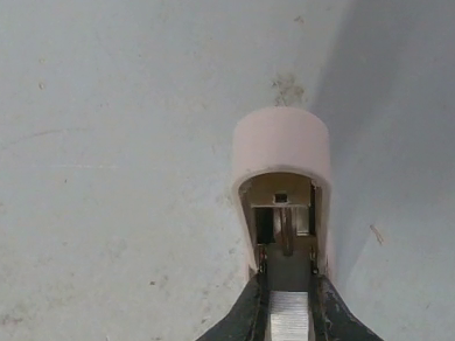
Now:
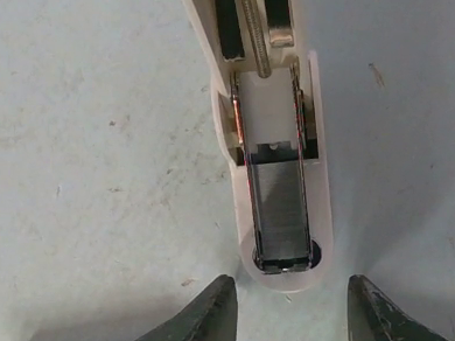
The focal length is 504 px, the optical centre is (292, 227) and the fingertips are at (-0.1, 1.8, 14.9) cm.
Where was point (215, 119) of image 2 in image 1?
[242, 276]
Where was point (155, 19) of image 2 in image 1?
[186, 195]
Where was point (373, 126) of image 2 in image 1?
[376, 276]
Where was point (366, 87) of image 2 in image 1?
[369, 244]
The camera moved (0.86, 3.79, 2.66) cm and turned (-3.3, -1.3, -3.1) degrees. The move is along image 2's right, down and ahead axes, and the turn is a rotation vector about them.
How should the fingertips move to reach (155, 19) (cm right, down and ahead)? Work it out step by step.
Same point in image 1: (186, 195)
Lens distortion: small
Without the rotation = (186, 195) rotated by (3.3, 1.3, 3.1) degrees = (200, 161)
Parallax in y = 161 - 19 = 142 px
Pixels from centre = 161 - 227 = -66 px
Depth = (focal length * move down - pixels from centre * move ahead) / parallax = (504 * 3.79 - (-66) * 2.66) / 142 = (1910.16 - (-175.56)) / 142 = 2085.72 / 142 = 14.7 cm
Right of the camera = (x - centre x) * depth / focal length = (155 - 292) * 14.7 / 504 = -4.0 cm
Down from the camera = (y - centre y) * depth / focal length = (19 - 227) * 14.7 / 504 = -6.1 cm
From the fingertips = (right, down, depth) - fingertips = (-4.0, -6.1, 14.7) - (-0.1, 1.8, 14.9) = (-3.9, -7.9, -0.2) cm
Between the fingers? no
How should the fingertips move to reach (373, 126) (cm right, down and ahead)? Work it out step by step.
Same point in image 1: (376, 276)
Lens distortion: small
Without the rotation = (376, 276) rotated by (3.3, 1.3, 3.1) degrees = (385, 252)
Parallax in y = 252 - 126 = 126 px
Pixels from centre = 252 - 227 = 25 px
Depth = (focal length * move down - pixels from centre * move ahead) / parallax = (504 * 3.79 - 25 * 2.66) / 126 = (1910.16 - 66.5) / 126 = 1843.66 / 126 = 14.6 cm
Right of the camera = (x - centre x) * depth / focal length = (373 - 292) * 14.6 / 504 = 2.3 cm
Down from the camera = (y - centre y) * depth / focal length = (126 - 227) * 14.6 / 504 = -2.9 cm
From the fingertips = (right, down, depth) - fingertips = (2.3, -2.9, 14.6) - (-0.1, 1.8, 14.9) = (2.4, -4.7, -0.3) cm
Between the fingers? no
